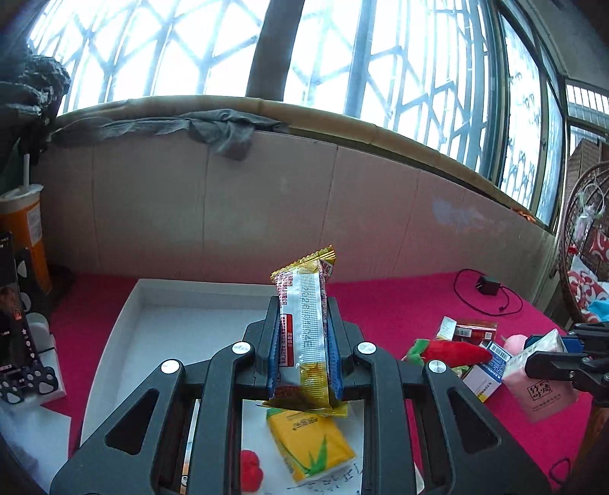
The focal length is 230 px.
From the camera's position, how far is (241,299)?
0.319 metres

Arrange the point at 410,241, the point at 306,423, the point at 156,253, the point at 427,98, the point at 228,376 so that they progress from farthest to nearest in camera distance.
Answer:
1. the point at 427,98
2. the point at 410,241
3. the point at 156,253
4. the point at 306,423
5. the point at 228,376

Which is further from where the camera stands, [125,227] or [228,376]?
[125,227]

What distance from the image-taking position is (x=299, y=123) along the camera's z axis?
1.129 feet

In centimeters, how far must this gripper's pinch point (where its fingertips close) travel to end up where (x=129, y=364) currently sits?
21.6

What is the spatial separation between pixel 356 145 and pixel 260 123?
0.590ft

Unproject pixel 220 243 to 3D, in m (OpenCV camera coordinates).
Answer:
(-0.127, -0.010, 0.357)

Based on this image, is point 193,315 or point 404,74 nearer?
point 193,315

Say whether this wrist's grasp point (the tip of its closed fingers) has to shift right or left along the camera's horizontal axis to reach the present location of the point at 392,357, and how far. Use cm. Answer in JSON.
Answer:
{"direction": "right", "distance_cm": 3.3}

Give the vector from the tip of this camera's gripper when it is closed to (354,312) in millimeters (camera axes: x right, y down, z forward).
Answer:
(89, 69, 243)

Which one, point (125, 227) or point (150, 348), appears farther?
point (125, 227)

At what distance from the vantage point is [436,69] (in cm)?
54.7

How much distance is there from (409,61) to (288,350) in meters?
0.858

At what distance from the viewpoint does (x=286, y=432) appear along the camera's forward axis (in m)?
0.147

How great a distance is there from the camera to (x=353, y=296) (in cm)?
41.8

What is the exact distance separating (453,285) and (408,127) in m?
0.499

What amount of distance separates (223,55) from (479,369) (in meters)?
0.755

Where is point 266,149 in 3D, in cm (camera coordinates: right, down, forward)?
(-5.1, -14.7, 32.1)

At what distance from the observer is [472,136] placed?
703 mm

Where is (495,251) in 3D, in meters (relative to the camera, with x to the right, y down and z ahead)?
(0.744, 0.006, 0.673)

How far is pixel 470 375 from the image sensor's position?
0.209m

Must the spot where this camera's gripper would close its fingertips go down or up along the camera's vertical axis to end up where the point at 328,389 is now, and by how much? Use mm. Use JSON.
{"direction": "down", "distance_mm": 23}

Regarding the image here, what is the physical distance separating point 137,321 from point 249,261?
8.10 inches

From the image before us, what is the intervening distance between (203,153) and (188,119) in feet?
0.191

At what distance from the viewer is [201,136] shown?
10.84 inches

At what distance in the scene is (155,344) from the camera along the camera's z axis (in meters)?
0.222

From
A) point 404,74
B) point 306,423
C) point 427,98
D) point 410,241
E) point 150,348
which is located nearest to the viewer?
point 306,423
